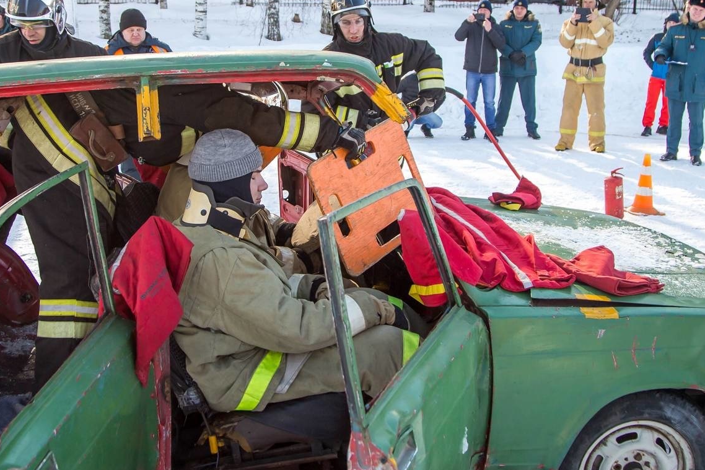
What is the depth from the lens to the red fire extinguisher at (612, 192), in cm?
586.3
